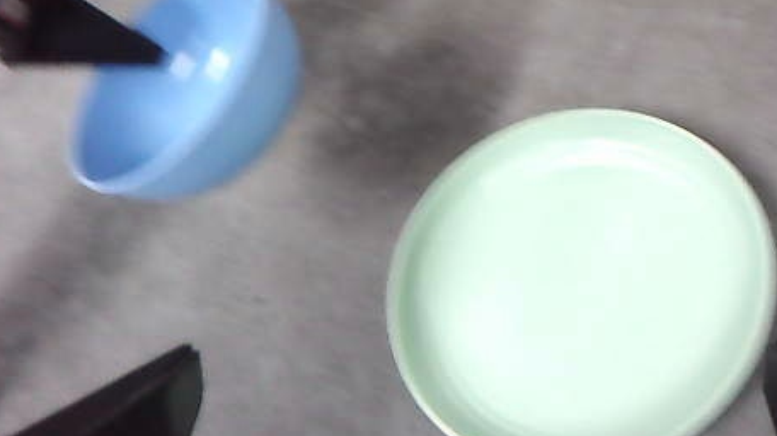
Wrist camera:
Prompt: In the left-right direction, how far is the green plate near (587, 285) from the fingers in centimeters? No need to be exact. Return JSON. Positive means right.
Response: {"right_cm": 6}

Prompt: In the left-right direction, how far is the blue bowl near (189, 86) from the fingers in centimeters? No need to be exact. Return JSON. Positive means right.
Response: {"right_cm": -17}

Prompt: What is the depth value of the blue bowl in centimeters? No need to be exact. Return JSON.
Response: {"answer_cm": 45}

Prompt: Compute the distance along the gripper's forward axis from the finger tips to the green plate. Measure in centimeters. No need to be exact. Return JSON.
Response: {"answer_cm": 26}

